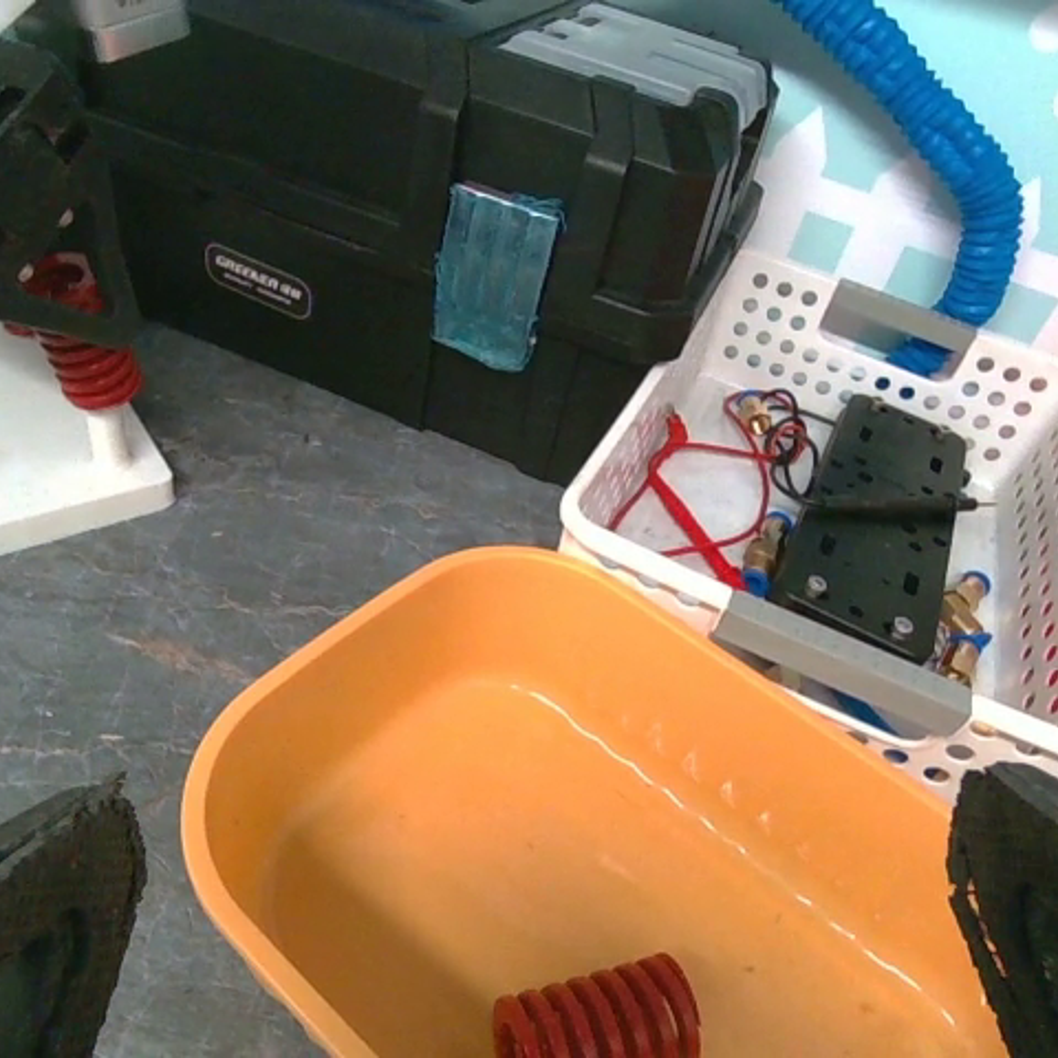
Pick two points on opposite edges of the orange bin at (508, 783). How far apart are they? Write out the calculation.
Physical span ≈ 20.9 cm
Opposite edges: (184, 803), (937, 803)
Span in pixels = 937 − 184 = 753 px
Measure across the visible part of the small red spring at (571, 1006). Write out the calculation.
Physical span ≈ 5.4 cm
Opposite edges: (494, 1006), (695, 1006)
Span in pixels = 695 − 494 = 201 px
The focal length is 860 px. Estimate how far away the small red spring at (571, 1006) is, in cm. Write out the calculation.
Distance from the camera = focal length × physical span / span in pixels = 860 × 5.4 / 201 = 23.1 cm
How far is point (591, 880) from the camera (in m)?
0.279
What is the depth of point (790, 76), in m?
0.458
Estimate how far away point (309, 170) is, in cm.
36.3
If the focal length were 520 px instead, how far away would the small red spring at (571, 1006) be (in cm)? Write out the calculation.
Distance from the camera = focal length × physical span / span in pixels = 520 × 5.4 / 201 = 14.0 cm
